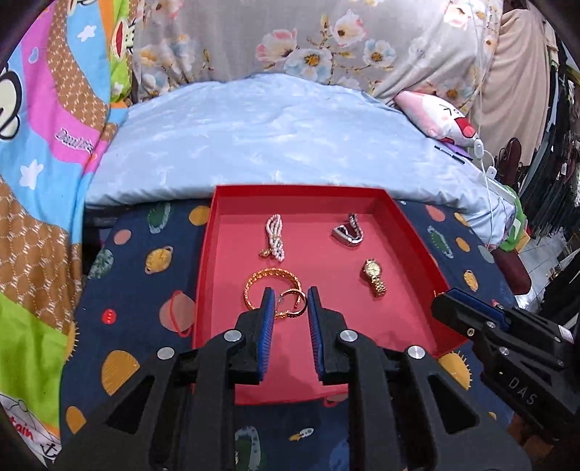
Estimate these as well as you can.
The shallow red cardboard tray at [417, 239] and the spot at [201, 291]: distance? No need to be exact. Roughly 24 centimetres
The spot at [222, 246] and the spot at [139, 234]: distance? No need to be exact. Roughly 13 centimetres
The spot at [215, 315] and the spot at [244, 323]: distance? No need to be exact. Roughly 13 centimetres
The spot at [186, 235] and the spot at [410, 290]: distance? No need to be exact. Roughly 29 centimetres
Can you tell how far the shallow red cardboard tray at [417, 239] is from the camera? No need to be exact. Roughly 24 centimetres
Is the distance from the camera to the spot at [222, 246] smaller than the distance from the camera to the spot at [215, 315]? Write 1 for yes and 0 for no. 0
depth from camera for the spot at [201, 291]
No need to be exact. Roughly 17 centimetres
